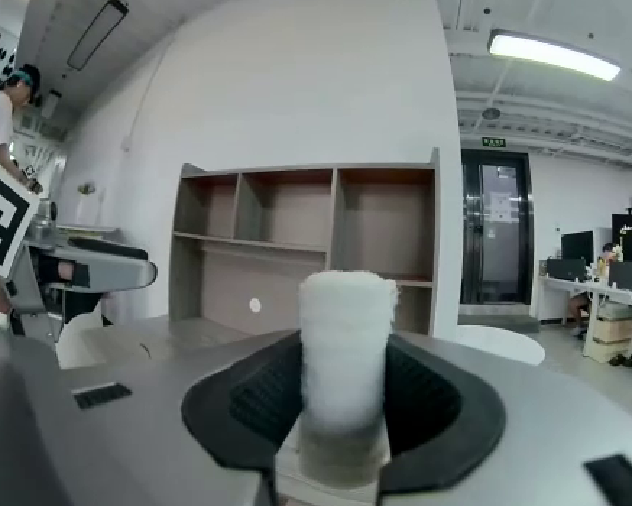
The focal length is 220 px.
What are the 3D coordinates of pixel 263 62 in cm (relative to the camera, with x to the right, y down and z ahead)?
(-26.7, -84.6, 77.0)

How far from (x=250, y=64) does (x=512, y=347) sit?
69.24 inches

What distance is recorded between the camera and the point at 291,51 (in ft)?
2.356

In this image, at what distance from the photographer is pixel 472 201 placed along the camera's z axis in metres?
2.655

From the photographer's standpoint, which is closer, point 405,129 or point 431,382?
point 431,382

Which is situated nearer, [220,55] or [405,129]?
[405,129]

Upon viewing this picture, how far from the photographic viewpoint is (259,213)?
73.8 centimetres

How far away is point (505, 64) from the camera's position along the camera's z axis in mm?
1054

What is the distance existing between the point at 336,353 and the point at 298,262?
0.604m

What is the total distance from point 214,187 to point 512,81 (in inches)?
109.72

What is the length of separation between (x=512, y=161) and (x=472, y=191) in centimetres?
89.9

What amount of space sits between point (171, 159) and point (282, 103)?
66.9 centimetres

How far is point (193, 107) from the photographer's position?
0.930 meters

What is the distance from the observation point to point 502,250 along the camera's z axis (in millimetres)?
2526

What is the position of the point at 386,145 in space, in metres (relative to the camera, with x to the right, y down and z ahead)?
(0.213, -0.330, 0.592)

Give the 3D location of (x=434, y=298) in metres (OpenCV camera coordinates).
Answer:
(0.260, 0.108, 0.442)

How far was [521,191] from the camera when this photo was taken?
7.685 feet

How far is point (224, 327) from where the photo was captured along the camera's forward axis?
80.2cm

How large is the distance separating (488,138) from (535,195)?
1.319 m

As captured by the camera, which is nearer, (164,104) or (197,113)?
(197,113)

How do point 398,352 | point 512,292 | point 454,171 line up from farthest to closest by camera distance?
point 512,292
point 454,171
point 398,352

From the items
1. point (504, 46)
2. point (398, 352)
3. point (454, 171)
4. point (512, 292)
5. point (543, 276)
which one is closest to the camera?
point (398, 352)

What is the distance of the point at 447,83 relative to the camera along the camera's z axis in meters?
0.507
